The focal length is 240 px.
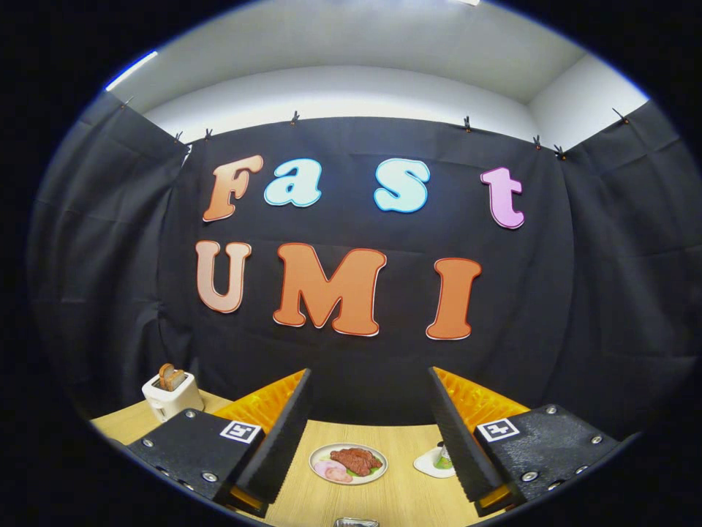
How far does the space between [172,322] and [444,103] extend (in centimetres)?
172.6

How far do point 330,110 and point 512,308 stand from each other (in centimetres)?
117.9

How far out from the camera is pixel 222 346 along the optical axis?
0.844m

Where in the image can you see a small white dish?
[428, 460]

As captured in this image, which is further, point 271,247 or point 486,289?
point 271,247

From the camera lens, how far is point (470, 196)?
71.8 cm

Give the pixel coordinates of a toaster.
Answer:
(172,395)

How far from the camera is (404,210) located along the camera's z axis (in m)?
0.748

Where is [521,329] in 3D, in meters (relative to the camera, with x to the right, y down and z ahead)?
(0.598, 0.262, 0.658)

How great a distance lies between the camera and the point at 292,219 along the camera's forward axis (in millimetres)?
807

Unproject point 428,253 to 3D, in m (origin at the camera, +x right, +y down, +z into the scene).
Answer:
(0.242, -0.037, 0.728)

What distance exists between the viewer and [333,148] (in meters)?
0.804

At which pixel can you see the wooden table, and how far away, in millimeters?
[403,446], 486 millimeters

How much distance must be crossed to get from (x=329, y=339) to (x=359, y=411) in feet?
1.126

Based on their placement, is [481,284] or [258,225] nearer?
[481,284]

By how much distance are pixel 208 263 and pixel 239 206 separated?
295 millimetres

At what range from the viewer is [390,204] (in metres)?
0.756

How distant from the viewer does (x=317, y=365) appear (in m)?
0.757

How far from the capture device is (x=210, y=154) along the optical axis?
2.976ft

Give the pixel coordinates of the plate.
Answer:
(348, 464)
